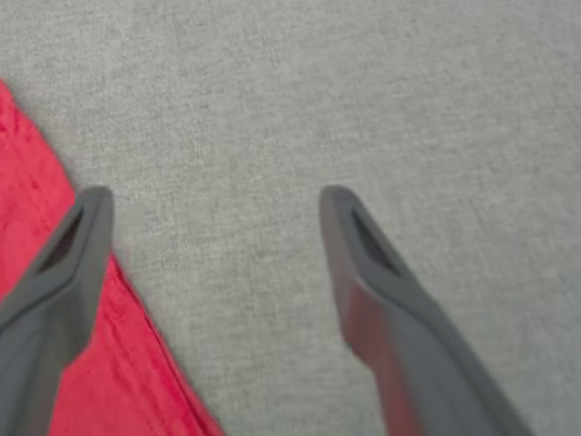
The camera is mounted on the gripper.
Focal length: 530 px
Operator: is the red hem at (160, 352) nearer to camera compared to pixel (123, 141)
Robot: yes
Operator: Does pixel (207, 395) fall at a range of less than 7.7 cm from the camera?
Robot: no
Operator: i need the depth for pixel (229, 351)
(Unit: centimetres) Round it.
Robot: 18 cm
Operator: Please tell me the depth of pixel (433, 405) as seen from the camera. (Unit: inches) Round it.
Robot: 3 in
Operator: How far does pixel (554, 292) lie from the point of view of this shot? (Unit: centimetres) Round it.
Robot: 19 cm
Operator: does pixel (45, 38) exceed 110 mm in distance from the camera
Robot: yes
